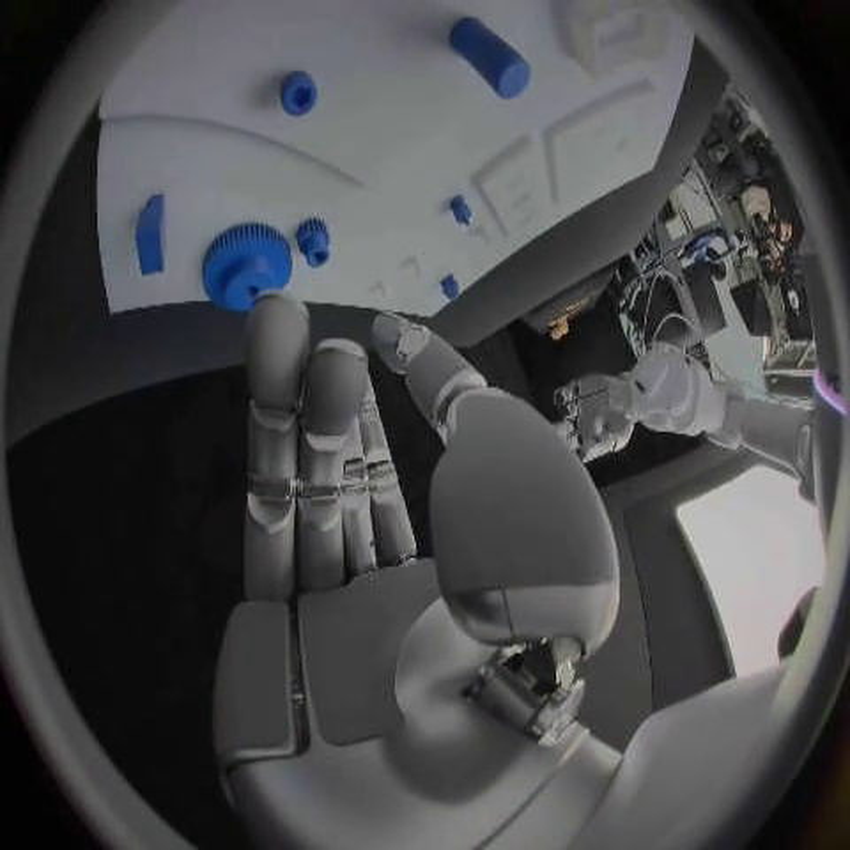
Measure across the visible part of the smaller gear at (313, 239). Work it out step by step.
Actual span ≈ 2.7 cm
Edges: (313, 218), (313, 266)
Apparent span = 266 - 218 = 48 px
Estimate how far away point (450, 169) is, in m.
0.130
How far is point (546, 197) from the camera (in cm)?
17.8
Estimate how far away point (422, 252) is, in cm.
21.1
